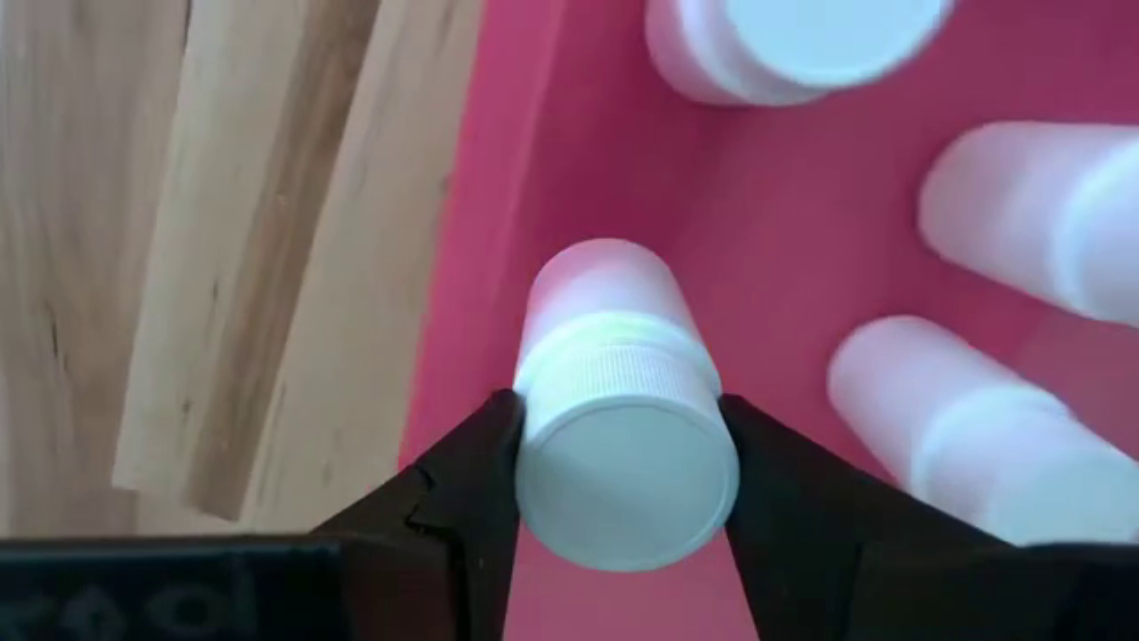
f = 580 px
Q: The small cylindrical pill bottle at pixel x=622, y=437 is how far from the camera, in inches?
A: Approximately 3.3 in.
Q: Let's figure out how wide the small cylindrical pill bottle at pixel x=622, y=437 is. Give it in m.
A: Approximately 0.029 m.
